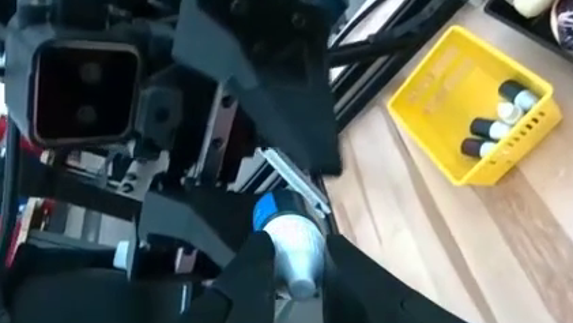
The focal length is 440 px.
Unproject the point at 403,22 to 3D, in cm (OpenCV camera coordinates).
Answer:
(15.8, -18.8, 62.3)

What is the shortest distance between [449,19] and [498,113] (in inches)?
7.69

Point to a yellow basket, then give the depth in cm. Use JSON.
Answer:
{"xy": [474, 106], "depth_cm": 49.3}

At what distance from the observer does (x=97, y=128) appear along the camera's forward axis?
18.3cm

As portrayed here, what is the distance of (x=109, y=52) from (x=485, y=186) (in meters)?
0.398

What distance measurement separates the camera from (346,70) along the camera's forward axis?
0.686 m

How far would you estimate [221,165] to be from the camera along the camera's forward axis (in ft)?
0.663

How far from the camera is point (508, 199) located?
1.429 ft

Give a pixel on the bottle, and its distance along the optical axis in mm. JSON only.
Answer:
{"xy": [291, 252], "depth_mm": 102}

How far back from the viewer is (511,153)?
1.391 feet

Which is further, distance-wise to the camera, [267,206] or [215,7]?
[215,7]

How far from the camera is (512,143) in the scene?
1.360 feet

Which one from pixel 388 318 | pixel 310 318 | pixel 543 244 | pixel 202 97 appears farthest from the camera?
pixel 310 318

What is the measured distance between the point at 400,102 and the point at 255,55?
1.349 feet

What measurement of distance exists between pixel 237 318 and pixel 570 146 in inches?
16.91

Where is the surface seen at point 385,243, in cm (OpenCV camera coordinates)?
(11.8, 9.8, 53.8)

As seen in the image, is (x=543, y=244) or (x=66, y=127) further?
(x=543, y=244)

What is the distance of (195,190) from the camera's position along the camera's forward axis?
18.4 centimetres

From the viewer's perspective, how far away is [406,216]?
1.730 ft
